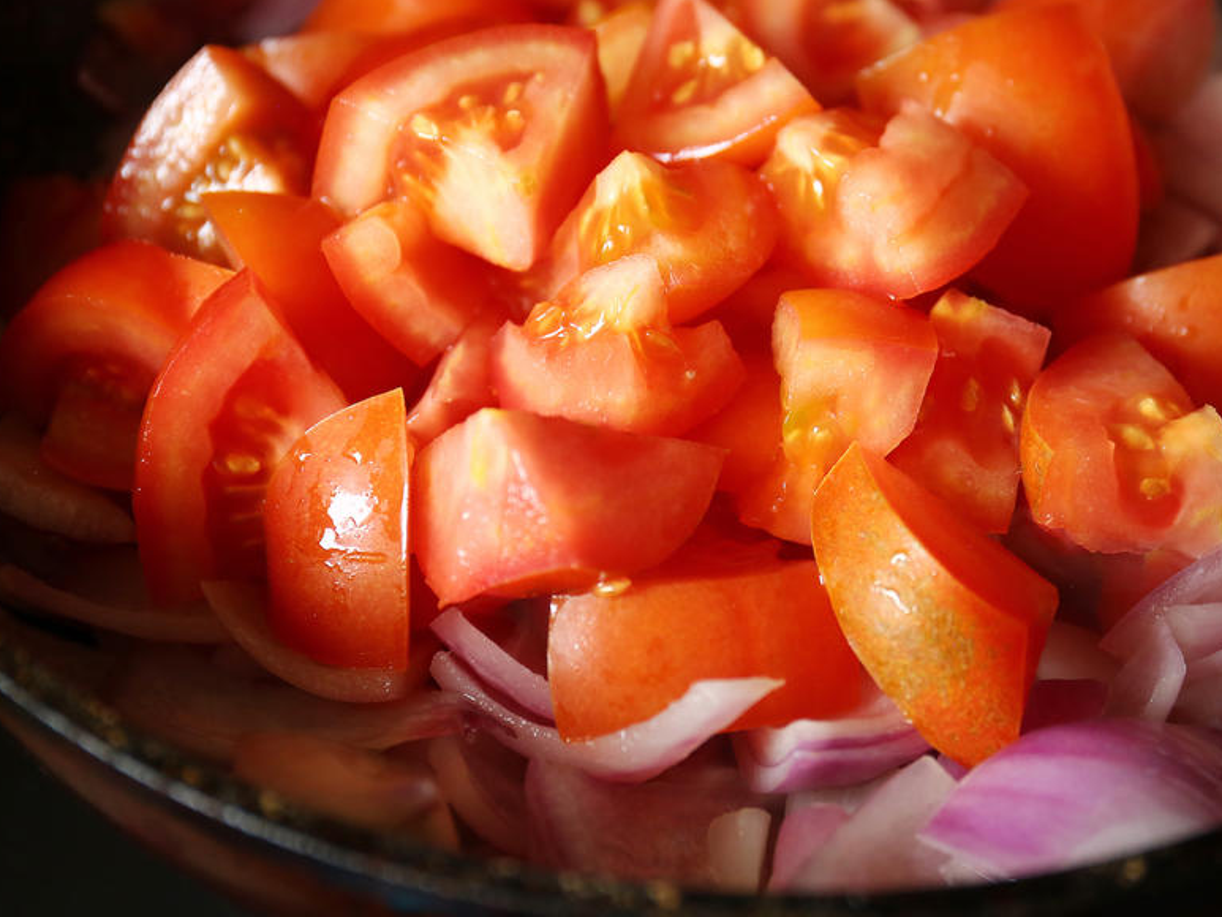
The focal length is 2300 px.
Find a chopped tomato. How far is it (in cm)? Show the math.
Position in the image: (220, 441)
Endpoints: (173, 601), (252, 274)
Apparent size = sqrt((252 - 173)^2 + (601 - 274)^2) = 336 px
Real size ≈ 5.3 cm
Distance from the camera = focal length * real size / apparent size = 2300 * 5.3 / 336 = 36.3 cm
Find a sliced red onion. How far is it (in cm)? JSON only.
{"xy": [1088, 797], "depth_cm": 32.2}
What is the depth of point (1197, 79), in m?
0.45
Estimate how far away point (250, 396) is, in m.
0.36
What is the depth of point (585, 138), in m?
0.38
